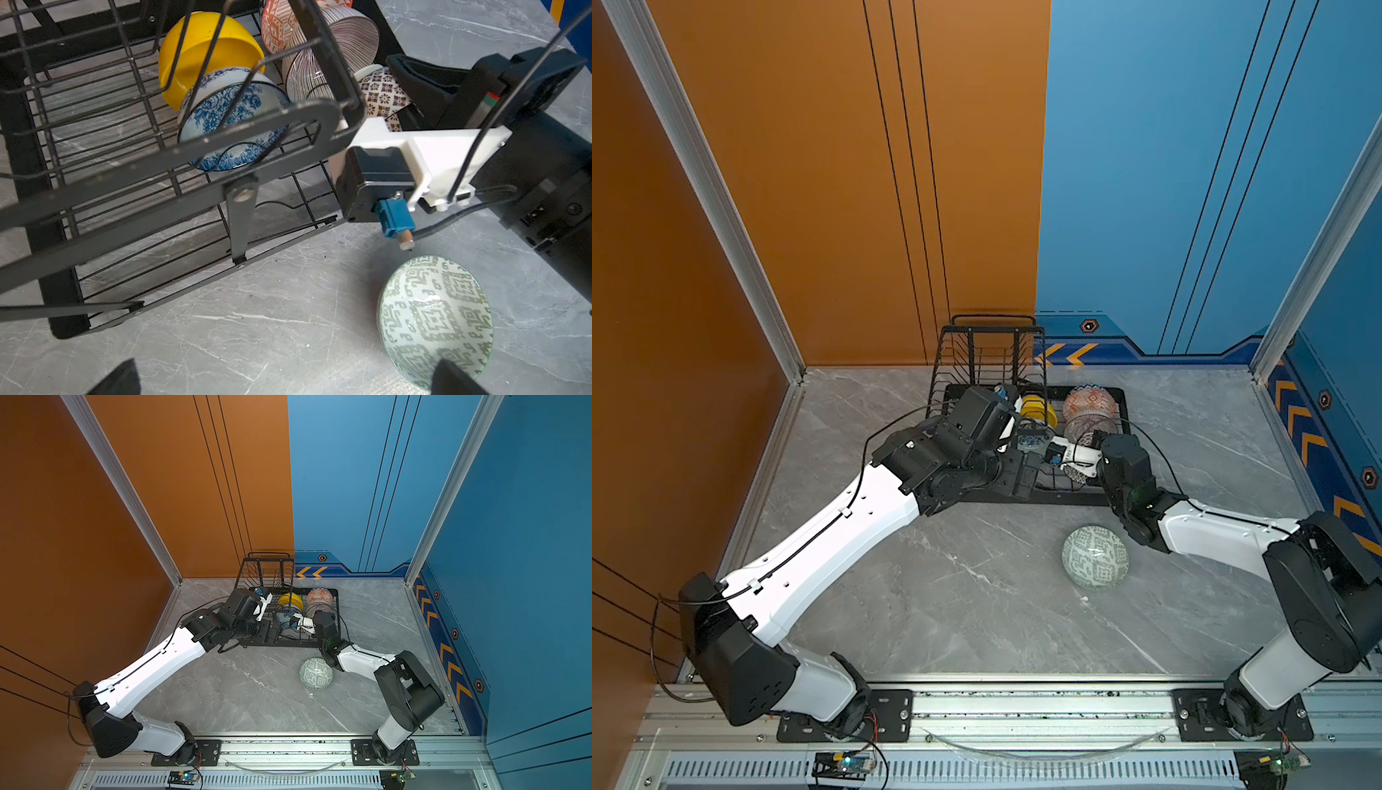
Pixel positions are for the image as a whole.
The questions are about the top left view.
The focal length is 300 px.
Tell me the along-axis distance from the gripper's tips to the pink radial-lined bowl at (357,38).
31.9 centimetres
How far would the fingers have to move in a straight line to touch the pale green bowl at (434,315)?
30.6 centimetres
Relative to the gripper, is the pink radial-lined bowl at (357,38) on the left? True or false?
False
